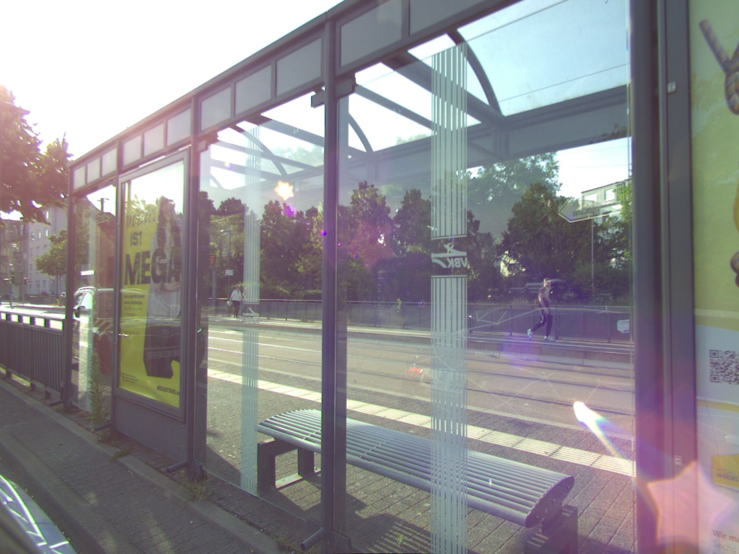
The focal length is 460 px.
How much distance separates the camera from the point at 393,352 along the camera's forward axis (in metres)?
12.1

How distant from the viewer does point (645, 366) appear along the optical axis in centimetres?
903

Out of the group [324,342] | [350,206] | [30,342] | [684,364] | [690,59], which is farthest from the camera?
[324,342]

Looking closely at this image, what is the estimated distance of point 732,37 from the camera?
1.13 m

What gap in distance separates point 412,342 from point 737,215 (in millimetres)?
12261

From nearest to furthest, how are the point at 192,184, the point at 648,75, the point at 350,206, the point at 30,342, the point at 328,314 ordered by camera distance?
the point at 648,75
the point at 350,206
the point at 192,184
the point at 30,342
the point at 328,314

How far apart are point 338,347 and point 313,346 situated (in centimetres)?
75

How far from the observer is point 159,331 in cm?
1998

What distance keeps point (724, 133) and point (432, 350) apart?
38.2 ft

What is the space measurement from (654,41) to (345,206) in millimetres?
1353

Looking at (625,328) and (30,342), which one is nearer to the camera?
(30,342)

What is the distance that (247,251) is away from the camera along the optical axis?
8.90ft

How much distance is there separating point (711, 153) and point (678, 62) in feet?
0.86

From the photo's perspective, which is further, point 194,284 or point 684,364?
point 684,364

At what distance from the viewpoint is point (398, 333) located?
46.7 feet

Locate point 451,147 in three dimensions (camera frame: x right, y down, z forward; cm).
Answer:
(32, -50, 180)

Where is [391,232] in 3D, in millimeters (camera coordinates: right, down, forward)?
(100, -189, 2012)

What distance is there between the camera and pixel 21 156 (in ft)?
34.4

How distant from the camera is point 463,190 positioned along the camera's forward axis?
1807 millimetres

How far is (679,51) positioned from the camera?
1.28 m

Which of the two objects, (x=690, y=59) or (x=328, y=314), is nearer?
(x=690, y=59)

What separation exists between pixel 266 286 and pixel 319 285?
2.15 feet

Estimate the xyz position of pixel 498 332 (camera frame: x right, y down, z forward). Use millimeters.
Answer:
(4062, 1683, 14361)
